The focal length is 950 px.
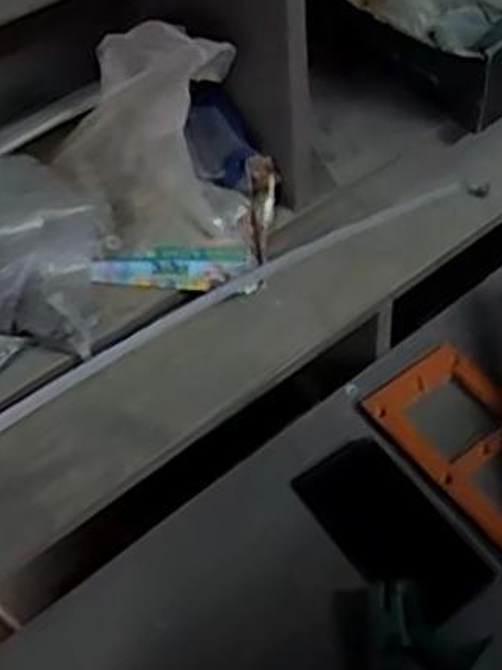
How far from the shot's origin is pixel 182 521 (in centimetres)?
80.8

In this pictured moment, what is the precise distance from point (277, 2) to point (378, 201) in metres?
0.296

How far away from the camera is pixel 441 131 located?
0.948 m

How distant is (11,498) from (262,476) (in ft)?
0.713

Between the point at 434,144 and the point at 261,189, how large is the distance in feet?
0.690

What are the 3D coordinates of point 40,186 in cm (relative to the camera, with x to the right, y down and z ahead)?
(-16.9, -12.1, 78.0)

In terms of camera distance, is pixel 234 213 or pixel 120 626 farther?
pixel 234 213

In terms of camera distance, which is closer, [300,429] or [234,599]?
[234,599]

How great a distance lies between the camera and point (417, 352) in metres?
0.896

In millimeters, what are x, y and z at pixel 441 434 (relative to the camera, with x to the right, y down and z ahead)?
(170, 88, 838)

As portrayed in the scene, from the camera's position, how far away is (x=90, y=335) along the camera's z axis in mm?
778

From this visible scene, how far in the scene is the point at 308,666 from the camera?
0.738 meters

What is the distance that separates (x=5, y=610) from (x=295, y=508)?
0.478 meters

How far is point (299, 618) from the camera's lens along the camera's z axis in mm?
760

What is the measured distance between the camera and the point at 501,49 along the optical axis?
868 millimetres

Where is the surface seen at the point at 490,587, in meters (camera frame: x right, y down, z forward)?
(0.193, 0.203, 0.761)

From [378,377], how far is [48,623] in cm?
35.2

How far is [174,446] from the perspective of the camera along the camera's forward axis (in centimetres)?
76.9

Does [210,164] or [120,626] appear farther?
[210,164]

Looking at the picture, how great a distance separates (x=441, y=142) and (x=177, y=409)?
39.8cm

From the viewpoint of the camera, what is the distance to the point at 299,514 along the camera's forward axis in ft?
2.669
